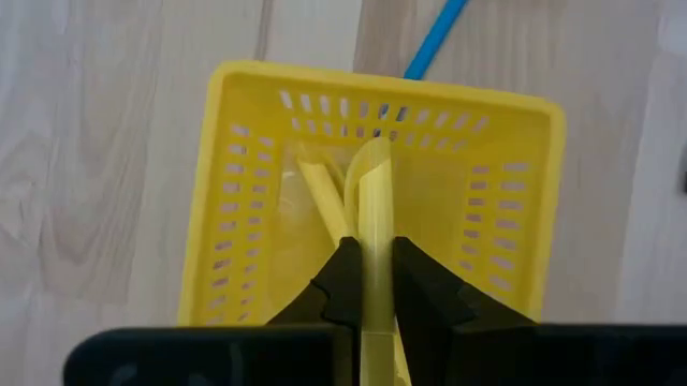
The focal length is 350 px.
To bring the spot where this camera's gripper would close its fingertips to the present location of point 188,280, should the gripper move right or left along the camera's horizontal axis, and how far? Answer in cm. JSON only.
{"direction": "left", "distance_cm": 6.6}

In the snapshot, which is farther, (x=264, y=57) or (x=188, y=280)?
(x=264, y=57)

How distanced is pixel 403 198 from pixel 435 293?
0.103 m

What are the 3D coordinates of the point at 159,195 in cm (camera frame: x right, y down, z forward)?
(-9.2, 0.0, 17.1)

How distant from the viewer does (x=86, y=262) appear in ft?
0.556

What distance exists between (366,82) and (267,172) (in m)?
0.069

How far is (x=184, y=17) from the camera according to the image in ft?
0.564

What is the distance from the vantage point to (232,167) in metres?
0.134

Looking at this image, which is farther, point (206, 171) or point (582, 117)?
point (582, 117)

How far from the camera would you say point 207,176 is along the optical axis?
0.399 feet

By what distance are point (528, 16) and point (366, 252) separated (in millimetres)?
158

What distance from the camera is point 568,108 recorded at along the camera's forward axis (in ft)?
0.577

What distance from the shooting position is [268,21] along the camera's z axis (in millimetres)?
173

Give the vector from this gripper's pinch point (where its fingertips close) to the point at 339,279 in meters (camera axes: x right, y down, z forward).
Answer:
(-0.012, -0.001, -0.033)

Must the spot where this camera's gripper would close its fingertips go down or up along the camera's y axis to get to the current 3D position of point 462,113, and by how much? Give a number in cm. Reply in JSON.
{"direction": "up", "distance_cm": 4.9}

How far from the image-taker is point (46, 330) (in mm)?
169

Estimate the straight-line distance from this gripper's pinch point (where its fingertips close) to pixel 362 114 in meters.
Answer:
0.056

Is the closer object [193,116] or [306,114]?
[306,114]

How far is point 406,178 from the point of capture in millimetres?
170

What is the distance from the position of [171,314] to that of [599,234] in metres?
0.219

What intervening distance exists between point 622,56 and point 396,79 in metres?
0.143

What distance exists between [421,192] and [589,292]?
0.333ft

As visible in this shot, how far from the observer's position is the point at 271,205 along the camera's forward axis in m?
0.168

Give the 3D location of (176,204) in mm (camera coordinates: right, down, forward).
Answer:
(-84, 4, 171)

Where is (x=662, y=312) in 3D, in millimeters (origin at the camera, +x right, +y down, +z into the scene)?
(162, 60, 176)
